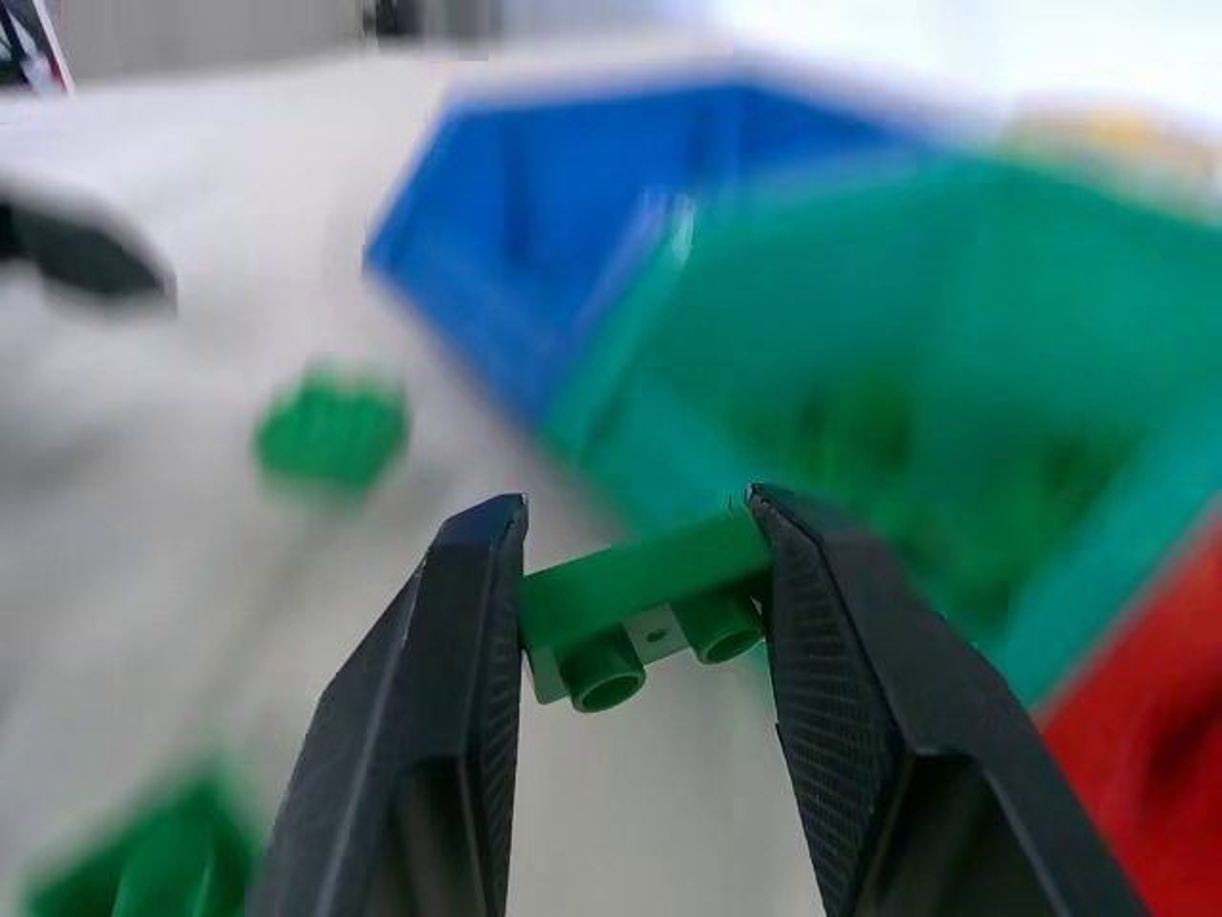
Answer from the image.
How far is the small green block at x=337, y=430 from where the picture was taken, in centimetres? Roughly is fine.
21 cm
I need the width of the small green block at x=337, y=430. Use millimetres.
39 mm
